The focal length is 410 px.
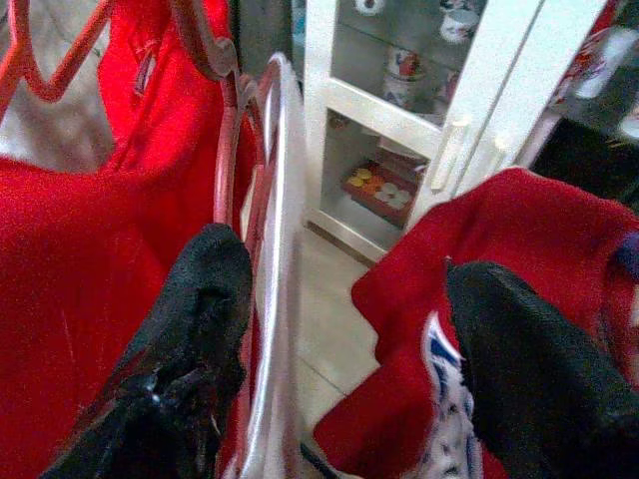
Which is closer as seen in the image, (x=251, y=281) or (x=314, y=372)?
(x=251, y=281)

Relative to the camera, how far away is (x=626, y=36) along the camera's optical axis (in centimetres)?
52.9

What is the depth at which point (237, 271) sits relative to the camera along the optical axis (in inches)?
3.45

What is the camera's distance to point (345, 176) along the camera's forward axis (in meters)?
1.113

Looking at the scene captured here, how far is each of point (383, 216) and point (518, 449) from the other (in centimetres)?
107.9

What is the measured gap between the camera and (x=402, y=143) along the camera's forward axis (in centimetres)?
79.2

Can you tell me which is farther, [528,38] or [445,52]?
[445,52]

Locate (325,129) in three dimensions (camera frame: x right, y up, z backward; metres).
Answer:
(0.023, 0.237, -0.897)

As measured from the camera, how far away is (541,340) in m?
0.069

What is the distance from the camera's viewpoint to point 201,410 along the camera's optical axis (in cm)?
6.4

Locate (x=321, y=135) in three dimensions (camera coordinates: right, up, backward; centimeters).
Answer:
(1.4, 22.7, -91.3)

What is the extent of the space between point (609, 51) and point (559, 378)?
0.662 metres

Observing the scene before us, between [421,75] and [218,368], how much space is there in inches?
32.16

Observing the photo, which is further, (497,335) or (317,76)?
(317,76)

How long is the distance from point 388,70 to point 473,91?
23.1 cm

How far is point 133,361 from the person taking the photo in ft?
0.199

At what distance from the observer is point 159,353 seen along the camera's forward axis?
61mm

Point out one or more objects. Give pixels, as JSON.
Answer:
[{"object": "red printed shirt", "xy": [519, 240]}]
